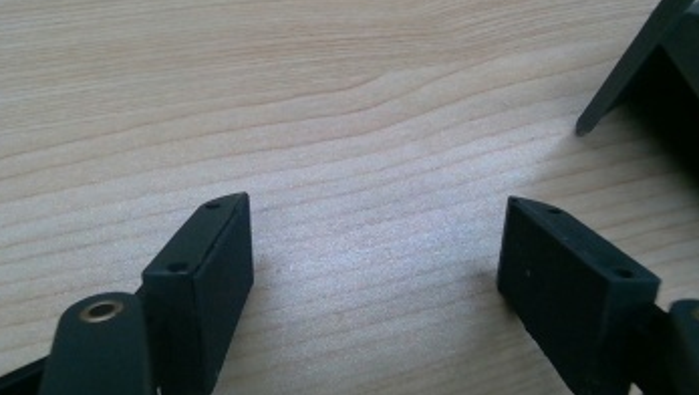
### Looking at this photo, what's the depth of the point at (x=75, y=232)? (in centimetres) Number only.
11.0

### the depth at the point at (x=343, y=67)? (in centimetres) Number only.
14.3

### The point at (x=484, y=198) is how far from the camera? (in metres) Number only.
0.121

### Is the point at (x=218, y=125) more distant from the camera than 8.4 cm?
Yes.

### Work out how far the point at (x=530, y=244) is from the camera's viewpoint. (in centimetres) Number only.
8.2

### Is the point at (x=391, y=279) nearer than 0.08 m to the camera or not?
No.

